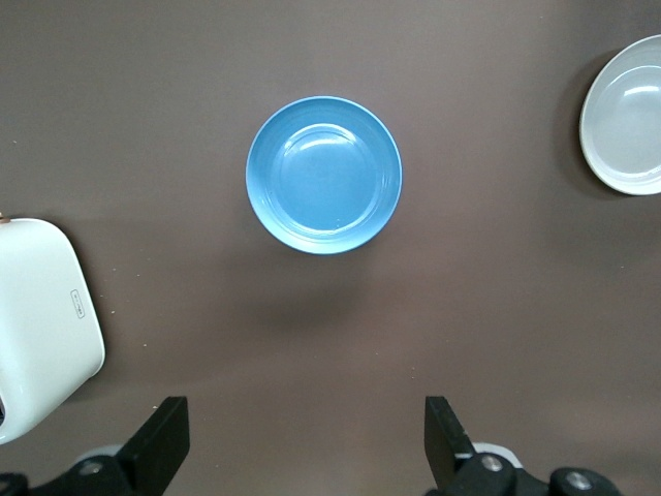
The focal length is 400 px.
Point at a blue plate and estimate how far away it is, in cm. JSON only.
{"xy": [324, 162], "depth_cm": 52.4}
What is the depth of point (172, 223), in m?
0.537
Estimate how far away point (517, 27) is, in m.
0.503
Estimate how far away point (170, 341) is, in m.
0.574
